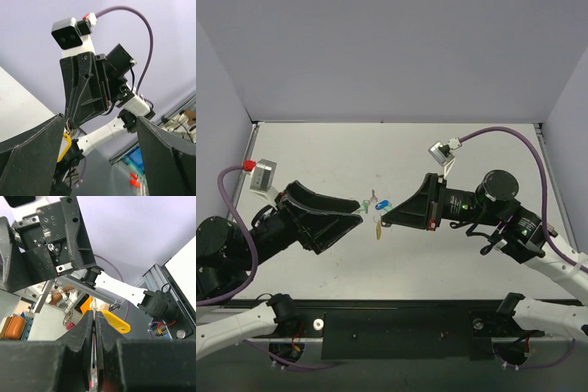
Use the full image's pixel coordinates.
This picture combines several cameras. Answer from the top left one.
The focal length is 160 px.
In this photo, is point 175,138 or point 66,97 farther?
point 66,97

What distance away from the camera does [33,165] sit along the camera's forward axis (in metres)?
0.089

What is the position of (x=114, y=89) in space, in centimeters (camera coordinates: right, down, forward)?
(3.8, -2.0, 37.6)

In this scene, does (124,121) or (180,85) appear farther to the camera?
(180,85)

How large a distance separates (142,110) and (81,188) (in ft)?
1.384

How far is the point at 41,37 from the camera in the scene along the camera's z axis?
82.6 centimetres

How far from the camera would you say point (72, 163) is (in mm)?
601

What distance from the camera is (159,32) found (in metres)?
0.698

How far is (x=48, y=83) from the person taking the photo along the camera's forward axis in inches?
35.16

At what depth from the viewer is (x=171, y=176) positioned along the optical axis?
0.067m

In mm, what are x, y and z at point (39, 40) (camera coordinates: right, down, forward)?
(-302, -292, 834)

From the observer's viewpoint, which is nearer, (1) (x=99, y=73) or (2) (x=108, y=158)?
(1) (x=99, y=73)

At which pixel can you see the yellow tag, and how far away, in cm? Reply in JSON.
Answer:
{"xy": [66, 145], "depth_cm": 19.6}

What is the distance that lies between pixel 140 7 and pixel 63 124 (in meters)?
0.716

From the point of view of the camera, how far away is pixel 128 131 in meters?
0.617

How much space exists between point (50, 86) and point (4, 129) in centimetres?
34.2

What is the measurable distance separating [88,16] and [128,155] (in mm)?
806

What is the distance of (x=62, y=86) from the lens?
0.881 m
